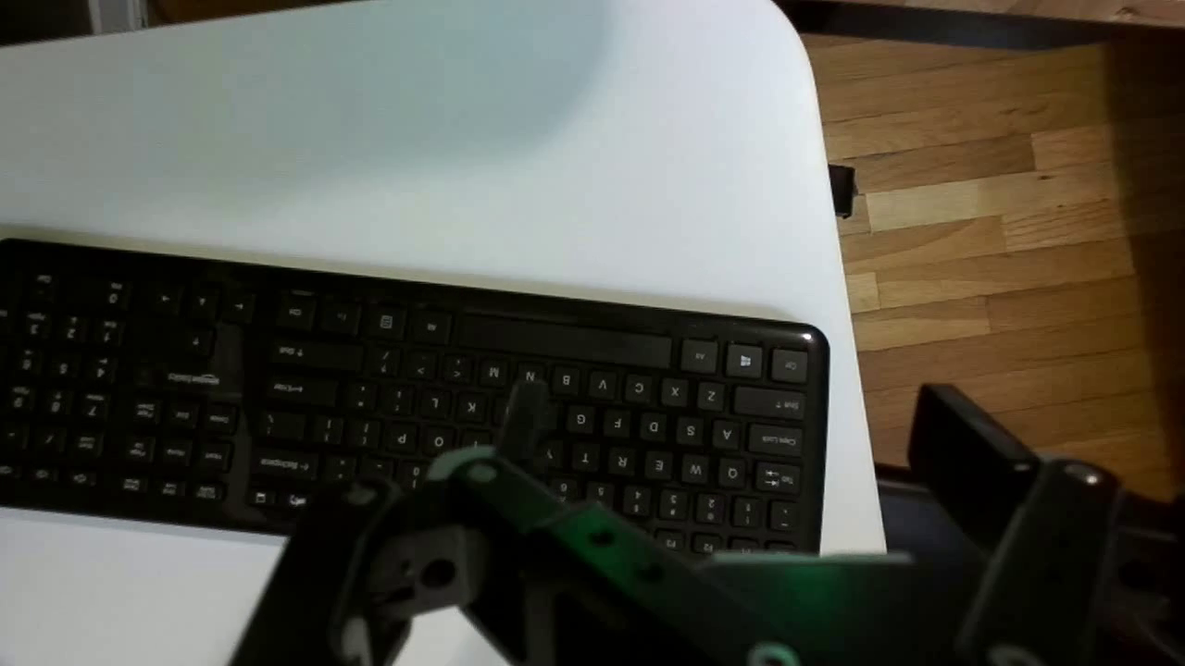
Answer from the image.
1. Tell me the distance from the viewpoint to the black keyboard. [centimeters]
35
